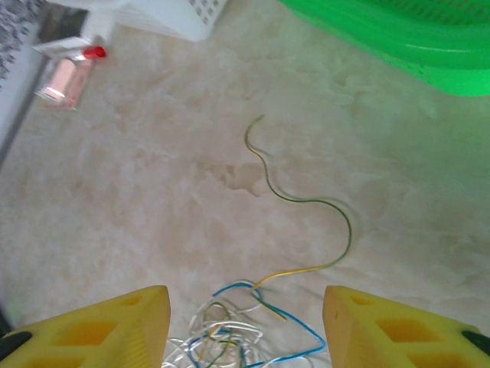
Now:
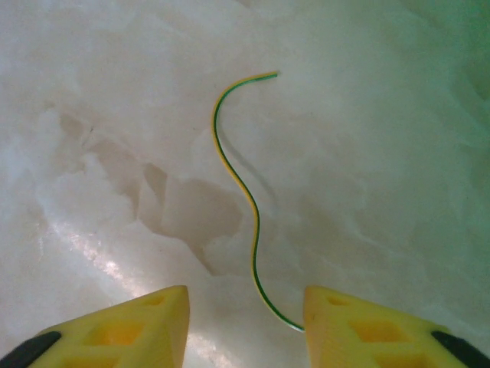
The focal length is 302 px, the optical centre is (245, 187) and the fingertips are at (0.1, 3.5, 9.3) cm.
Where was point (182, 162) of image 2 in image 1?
[237, 159]
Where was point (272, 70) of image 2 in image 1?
[261, 114]
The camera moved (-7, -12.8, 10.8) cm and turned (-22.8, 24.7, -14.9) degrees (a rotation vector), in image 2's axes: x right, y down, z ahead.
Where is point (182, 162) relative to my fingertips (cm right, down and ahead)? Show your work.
In image 1: (237, 159)
Lens distortion: small
With the camera's turn undone = (237, 159) rotated by (22.8, -24.7, 14.9) degrees = (113, -8)
Parallax in y = -8 - 162 = -170 px
Pixels from centre = -8 - 187 = -195 px
Depth = (focal length · move down - pixels from centre · move ahead) / parallax = (302 · (-12.8) - (-195) · 10.8) / (-170) = (-3865.6 - (-2106)) / (-170) = -1759.6 / (-170) = 10.4 cm
Right of the camera = (x - centre x) · depth / focal length = (182 - 245) · 10.4 / 302 = -2.2 cm
Down from the camera = (y - centre y) · depth / focal length = (162 - 187) · 10.4 / 302 = -0.9 cm
Offset = (right, down, depth) - fingertips = (-2.2, -0.9, 10.4) - (0.1, 3.5, 9.3) = (-2.3, -4.4, 1.1) cm
Between the fingers? no
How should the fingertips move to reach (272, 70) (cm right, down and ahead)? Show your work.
In image 1: (261, 114)
Lens distortion: small
With the camera's turn undone = (261, 114) rotated by (22.8, -24.7, 14.9) degrees = (157, -57)
Parallax in y = -57 - 70 = -127 px
Pixels from centre = -57 - 187 = -244 px
Depth = (focal length · move down - pixels from centre · move ahead) / parallax = (302 · (-12.8) - (-244) · 10.8) / (-127) = (-3865.6 - (-2635.2)) / (-127) = -1230.4 / (-127) = 9.7 cm
Right of the camera = (x - centre x) · depth / focal length = (272 - 245) · 9.7 / 302 = 0.9 cm
Down from the camera = (y - centre y) · depth / focal length = (70 - 187) · 9.7 / 302 = -3.8 cm
Offset = (right, down, depth) - fingertips = (0.9, -3.8, 9.7) - (0.1, 3.5, 9.3) = (0.8, -7.3, 0.4) cm
Between the fingers? no
